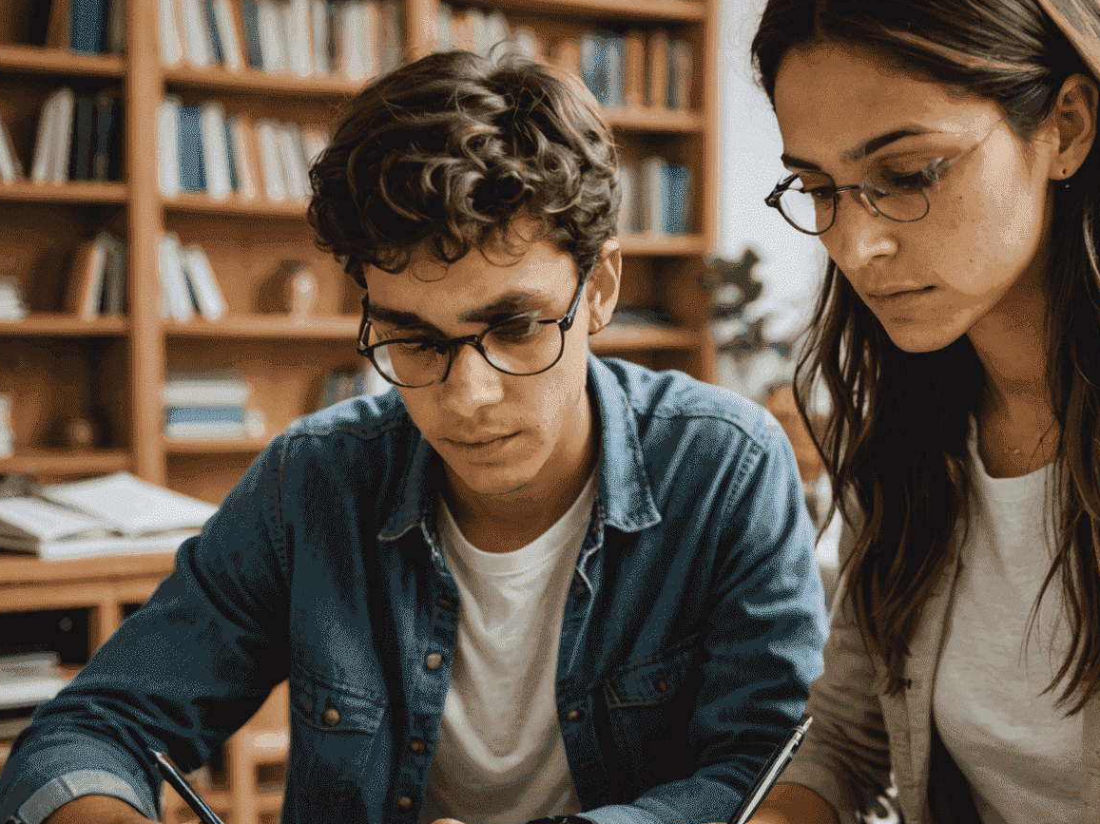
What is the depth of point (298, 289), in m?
4.363
